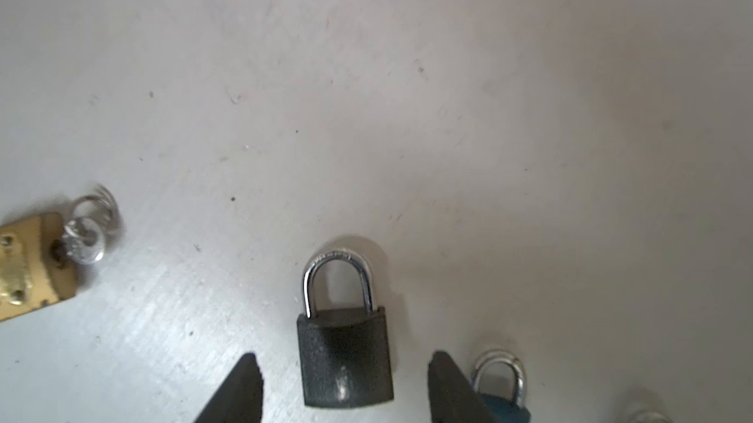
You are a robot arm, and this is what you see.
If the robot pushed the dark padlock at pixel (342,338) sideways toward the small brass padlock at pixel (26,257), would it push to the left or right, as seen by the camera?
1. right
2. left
2.
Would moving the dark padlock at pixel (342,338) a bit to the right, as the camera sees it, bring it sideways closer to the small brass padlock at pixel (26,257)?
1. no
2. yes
1.
